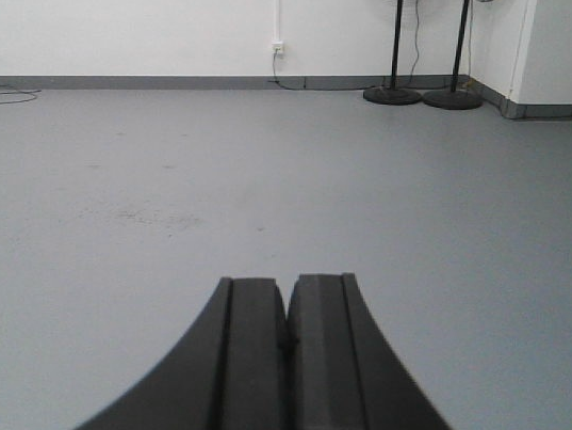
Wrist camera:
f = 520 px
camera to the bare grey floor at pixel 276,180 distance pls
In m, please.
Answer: Around 2.340 m.
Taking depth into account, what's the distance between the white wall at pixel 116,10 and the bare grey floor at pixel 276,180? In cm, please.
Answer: About 195.2 cm, straight-line.
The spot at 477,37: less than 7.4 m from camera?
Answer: Yes
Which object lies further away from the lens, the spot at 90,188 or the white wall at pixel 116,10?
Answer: The white wall at pixel 116,10 is the more distant one.
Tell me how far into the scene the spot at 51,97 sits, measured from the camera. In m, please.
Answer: Depth: 3.440 m.
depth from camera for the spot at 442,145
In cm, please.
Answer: Roughly 276.1 cm.
